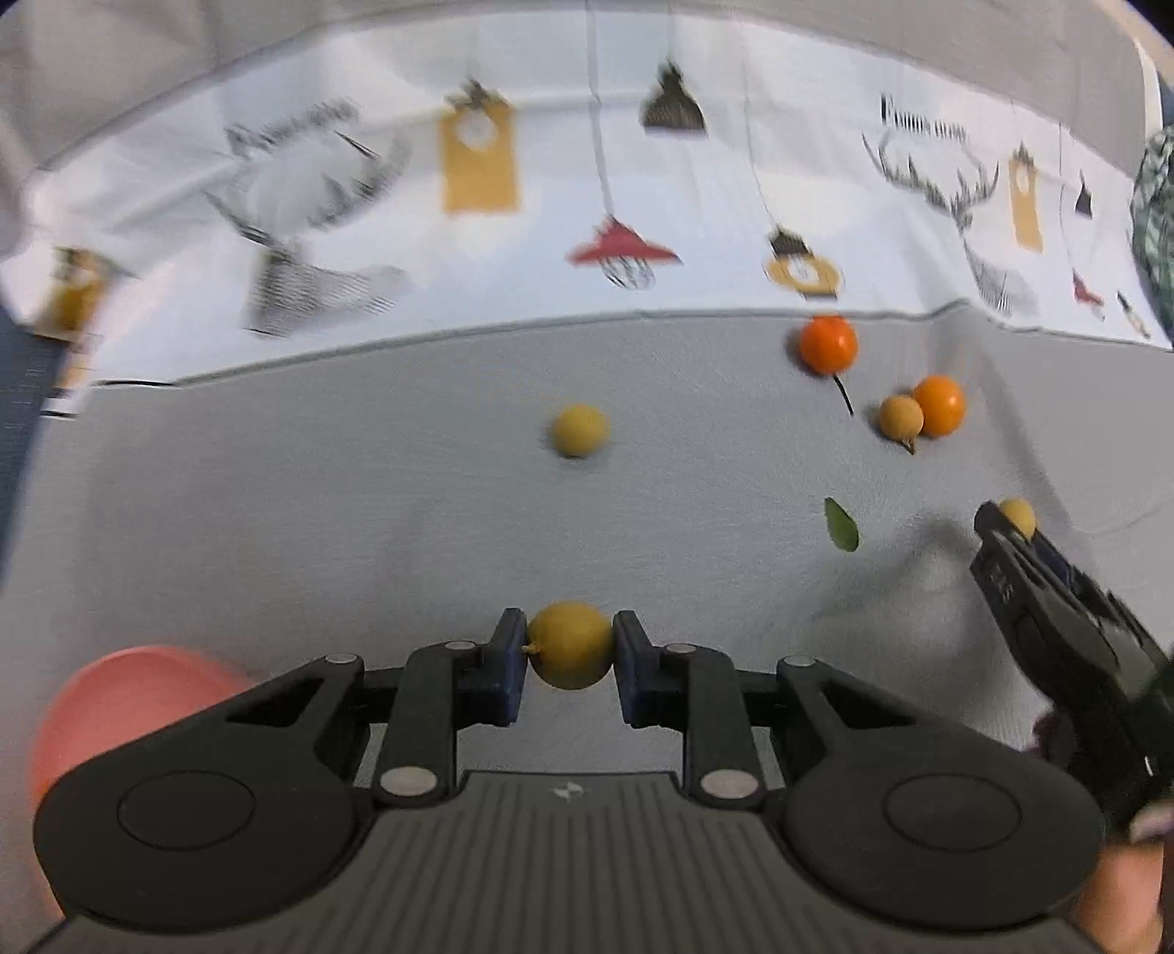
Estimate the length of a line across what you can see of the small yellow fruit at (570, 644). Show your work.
True size ≈ 2.2 cm
Edges: (570, 601), (570, 690)
Apparent size = 690 - 601 = 89 px
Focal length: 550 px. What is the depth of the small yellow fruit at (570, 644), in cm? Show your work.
Depth = focal length × true size / apparent size = 550 × 2.2 / 89 = 13.6 cm
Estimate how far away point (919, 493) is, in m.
0.279
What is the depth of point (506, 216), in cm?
38.1
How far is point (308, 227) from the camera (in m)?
0.362
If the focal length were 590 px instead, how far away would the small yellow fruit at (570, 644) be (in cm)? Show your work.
Depth = focal length × true size / apparent size = 590 × 2.2 / 89 = 14.6 cm
